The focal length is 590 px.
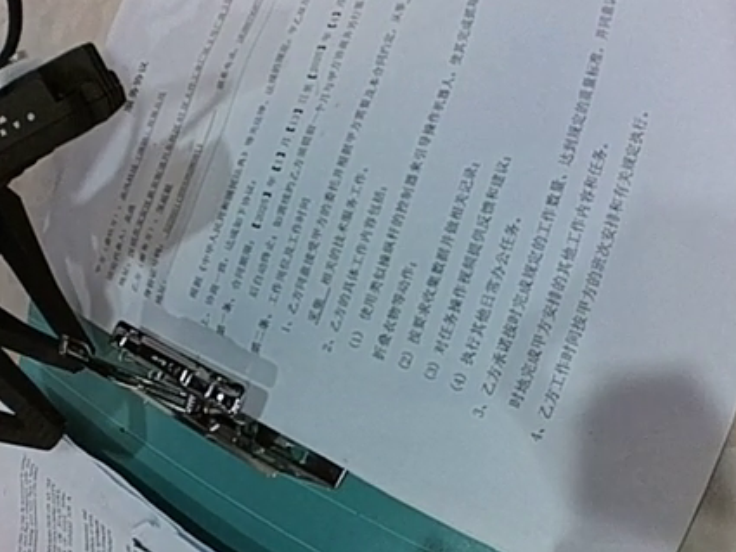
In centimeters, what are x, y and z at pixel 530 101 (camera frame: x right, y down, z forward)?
(4.9, -5.3, 17.0)

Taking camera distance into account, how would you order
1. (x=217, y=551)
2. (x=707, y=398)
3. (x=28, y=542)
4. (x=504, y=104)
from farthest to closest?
(x=28, y=542)
(x=217, y=551)
(x=504, y=104)
(x=707, y=398)

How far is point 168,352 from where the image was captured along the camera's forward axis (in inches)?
8.65

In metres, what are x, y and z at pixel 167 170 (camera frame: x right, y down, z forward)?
(-0.084, -0.045, 0.238)

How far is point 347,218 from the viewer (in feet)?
0.632

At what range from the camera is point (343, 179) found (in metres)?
0.195

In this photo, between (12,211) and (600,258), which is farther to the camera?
(12,211)

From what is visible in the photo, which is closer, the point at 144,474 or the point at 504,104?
the point at 504,104

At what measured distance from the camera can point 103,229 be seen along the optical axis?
0.251m

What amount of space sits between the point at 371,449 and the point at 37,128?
0.453ft

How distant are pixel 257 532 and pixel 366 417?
0.065 metres

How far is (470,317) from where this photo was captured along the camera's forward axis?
169 millimetres

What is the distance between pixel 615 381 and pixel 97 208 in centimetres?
22.8

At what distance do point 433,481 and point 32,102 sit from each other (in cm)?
16.0

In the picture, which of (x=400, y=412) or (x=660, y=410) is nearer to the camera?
(x=660, y=410)

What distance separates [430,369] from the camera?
0.173 meters

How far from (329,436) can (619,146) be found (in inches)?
4.95

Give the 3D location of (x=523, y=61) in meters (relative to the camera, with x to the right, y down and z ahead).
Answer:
(0.048, -0.068, 0.173)

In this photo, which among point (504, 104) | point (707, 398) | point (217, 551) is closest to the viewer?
point (707, 398)

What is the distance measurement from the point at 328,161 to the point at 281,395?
0.081m

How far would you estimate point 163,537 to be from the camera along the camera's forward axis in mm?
206

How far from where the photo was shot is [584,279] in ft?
0.512

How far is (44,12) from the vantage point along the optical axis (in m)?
0.331
